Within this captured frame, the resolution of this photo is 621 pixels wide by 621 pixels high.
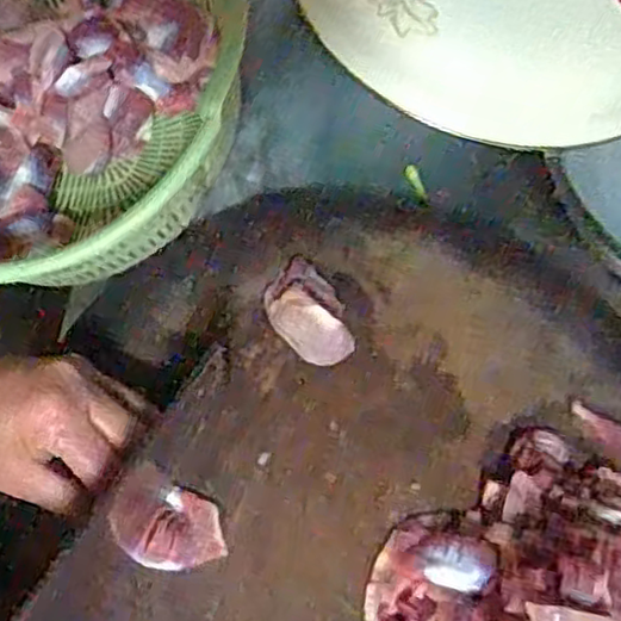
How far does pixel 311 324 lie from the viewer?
0.436 metres

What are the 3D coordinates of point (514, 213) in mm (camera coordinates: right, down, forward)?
(117, -58, 481)

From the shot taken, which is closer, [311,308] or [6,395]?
[6,395]

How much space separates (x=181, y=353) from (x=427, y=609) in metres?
0.176

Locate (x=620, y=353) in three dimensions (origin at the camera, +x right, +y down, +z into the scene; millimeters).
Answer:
(173, 22, 484)

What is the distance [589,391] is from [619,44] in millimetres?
199

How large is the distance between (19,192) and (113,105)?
3.29 inches

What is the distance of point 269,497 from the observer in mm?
429

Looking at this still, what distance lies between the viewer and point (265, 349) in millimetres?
452

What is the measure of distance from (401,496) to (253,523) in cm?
7.9

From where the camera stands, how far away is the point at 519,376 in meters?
0.472

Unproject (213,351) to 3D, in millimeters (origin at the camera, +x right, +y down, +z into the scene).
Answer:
(-55, 22, 447)

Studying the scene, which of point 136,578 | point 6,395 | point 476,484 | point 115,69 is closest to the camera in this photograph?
point 6,395

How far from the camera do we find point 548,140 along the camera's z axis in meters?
0.472

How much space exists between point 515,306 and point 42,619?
0.302 metres

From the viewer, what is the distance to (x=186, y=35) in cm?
49.5

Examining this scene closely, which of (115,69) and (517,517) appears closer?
(517,517)

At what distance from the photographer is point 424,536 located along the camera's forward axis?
1.410ft

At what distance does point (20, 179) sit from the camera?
0.479m

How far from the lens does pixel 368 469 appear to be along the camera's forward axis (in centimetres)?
44.4

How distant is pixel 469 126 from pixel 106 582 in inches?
12.31

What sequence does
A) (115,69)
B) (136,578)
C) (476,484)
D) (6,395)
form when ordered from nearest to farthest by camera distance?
(6,395), (136,578), (476,484), (115,69)
